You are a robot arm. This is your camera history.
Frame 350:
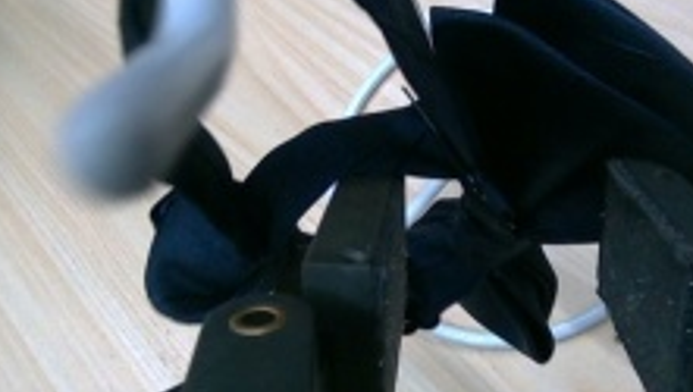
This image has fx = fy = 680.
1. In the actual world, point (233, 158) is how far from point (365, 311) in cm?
Straight line: 23.1 centimetres.
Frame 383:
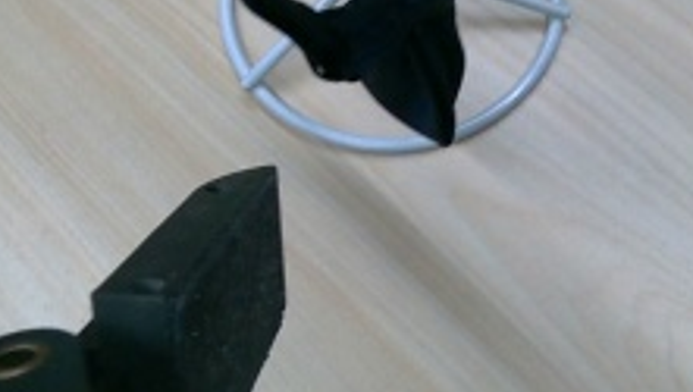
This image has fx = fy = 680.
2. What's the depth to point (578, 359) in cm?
Around 22.0 centimetres.
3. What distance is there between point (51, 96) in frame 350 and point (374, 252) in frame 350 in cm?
Estimated: 31.9 centimetres.
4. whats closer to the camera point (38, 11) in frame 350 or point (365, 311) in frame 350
Point (365, 311) in frame 350 sits closer.
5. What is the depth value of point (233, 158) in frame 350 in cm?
Estimated at 29.9 centimetres.
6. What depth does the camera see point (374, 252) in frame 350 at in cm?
Roughly 7.6 centimetres.
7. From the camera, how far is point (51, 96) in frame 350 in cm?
Close to 35.4 centimetres.
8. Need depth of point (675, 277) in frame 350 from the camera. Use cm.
Somewhere near 7.2 centimetres.
